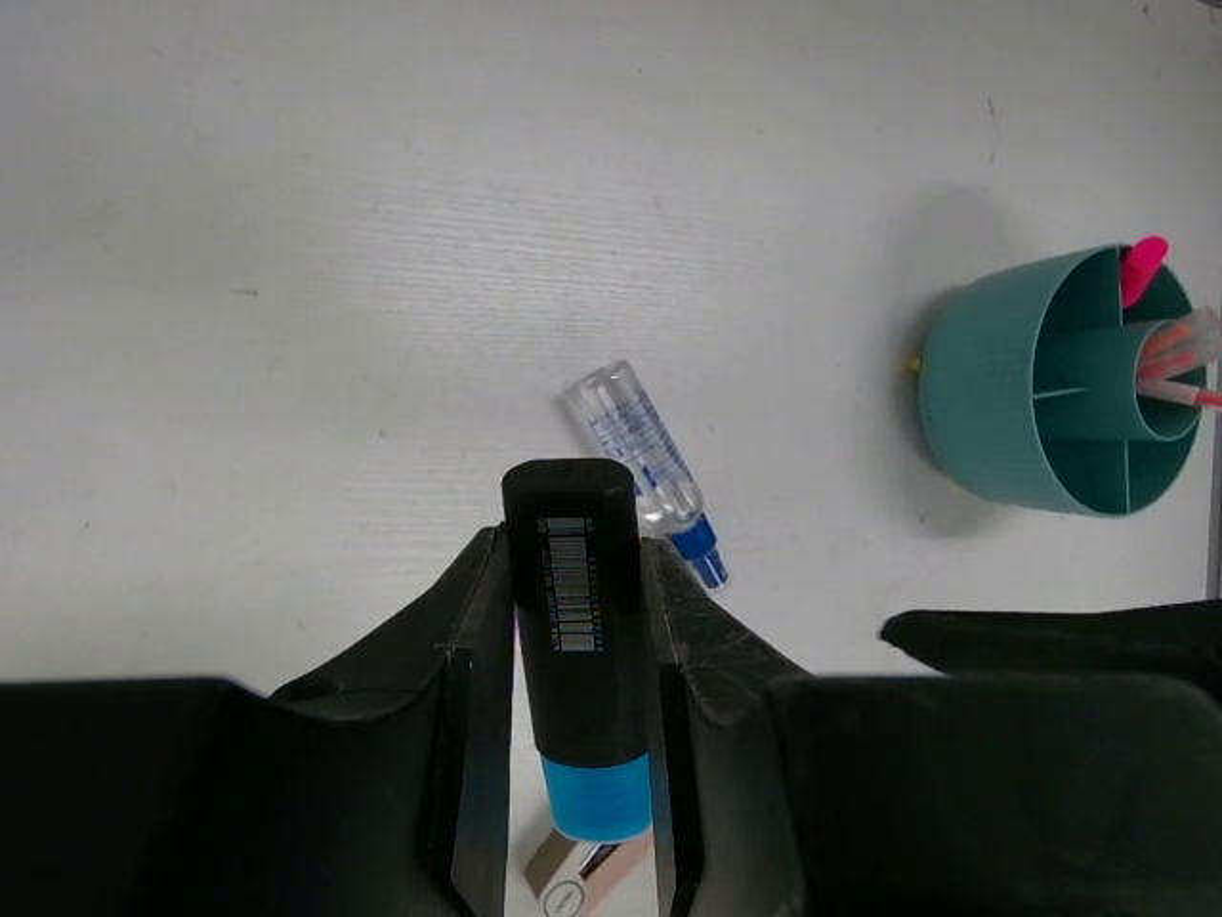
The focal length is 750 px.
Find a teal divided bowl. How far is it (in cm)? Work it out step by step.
Position in the image: (1064, 383)
Endpoints: (1048, 260), (1066, 510)
Size in pixels = √((1066 - 1048)² + (510 - 260)²) = 251 px
Physical size ≈ 13.5 cm
Distance from the camera = focal length · physical size / size in pixels = 750 · 13.5 / 251 = 40.3 cm
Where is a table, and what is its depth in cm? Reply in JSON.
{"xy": [440, 421], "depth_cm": 35.2}
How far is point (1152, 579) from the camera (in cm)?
57.4
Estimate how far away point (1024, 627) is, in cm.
17.1
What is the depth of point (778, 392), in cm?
42.6
